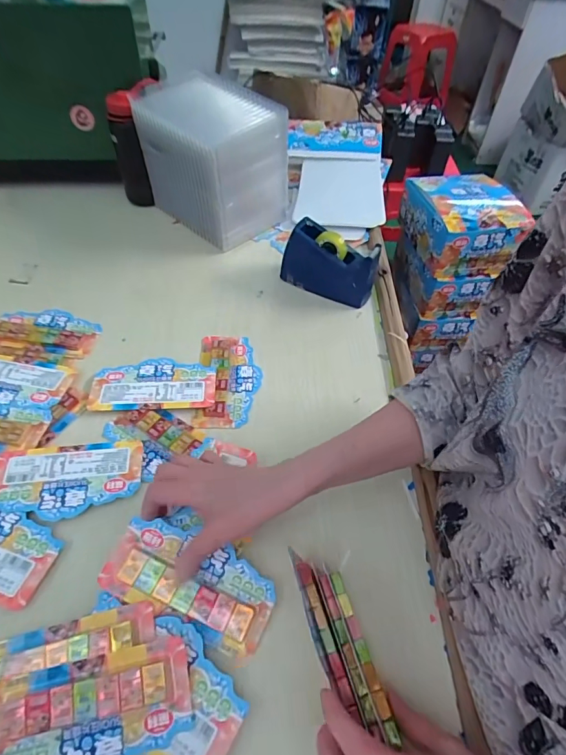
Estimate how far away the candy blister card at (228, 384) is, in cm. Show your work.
Edge pixels: (227, 336), (227, 428)
True size ≈ 11.6 cm
Apparent size = 428 − 336 = 92 px
Focal length ≈ 430 px
Distance from the camera = focal length × true size / apparent size = 430 × 11.6 / 92 = 54.2 cm
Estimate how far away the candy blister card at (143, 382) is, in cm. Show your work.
Edge pixels: (90, 386), (215, 383)
True size ≈ 15.4 cm
Apparent size = √((215 − 90)² + (386 − 383)²) = 125 px
Distance from the camera = focal length × true size / apparent size = 430 × 15.4 / 125 = 53.0 cm
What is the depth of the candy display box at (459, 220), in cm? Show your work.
Edge pixels: (401, 223), (535, 223)
True size ≈ 23.9 cm
Apparent size = 535 − 401 = 134 px
Distance from the camera = focal length × true size / apparent size = 430 × 23.9 / 134 = 76.7 cm
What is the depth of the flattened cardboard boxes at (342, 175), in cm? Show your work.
Edge pixels: (345, 123), (346, 229)
True size ≈ 21.1 cm
Apparent size = √((346 − 345)² + (229 − 123)²) = 106 px
Distance from the camera = focal length × true size / apparent size = 430 × 21.1 / 106 = 85.6 cm
